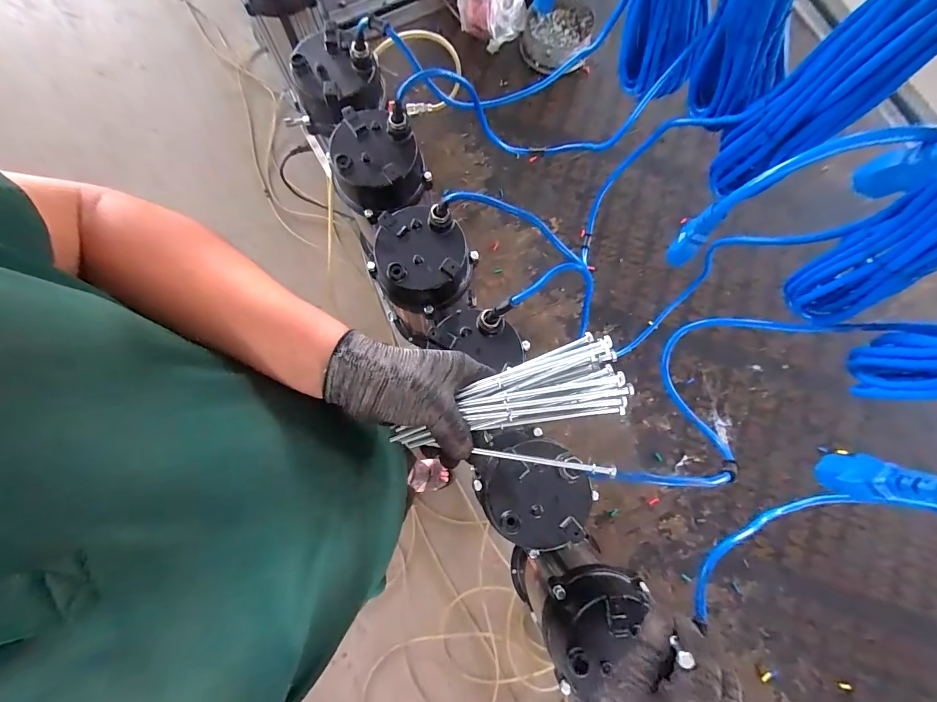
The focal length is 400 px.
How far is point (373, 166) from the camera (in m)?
0.49
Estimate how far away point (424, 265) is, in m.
0.46
